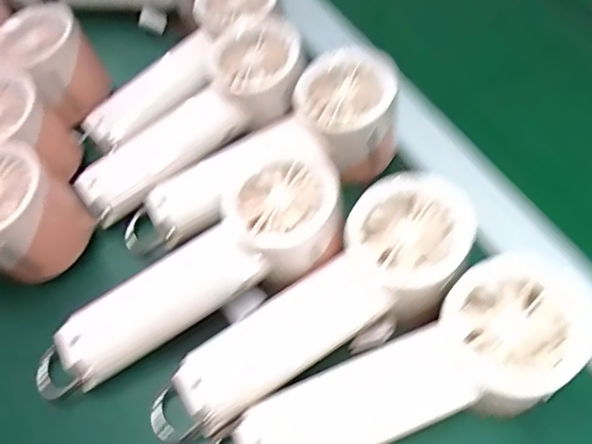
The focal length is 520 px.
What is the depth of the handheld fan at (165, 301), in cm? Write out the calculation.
Edges: (39, 392), (260, 253)
Real span ≈ 14.9 cm
Apparent span = √((260 - 39)² + (392 - 253)²) = 261 px
Depth = focal length · real span / apparent span = 520 · 14.9 / 261 = 29.7 cm
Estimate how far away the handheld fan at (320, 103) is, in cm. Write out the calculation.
Edges: (134, 254), (391, 59)
Real span ≈ 21.1 cm
Apparent span = √((391 - 134)² + (254 - 59)²) = 323 px
Depth = focal length · real span / apparent span = 520 · 21.1 / 323 = 34.0 cm
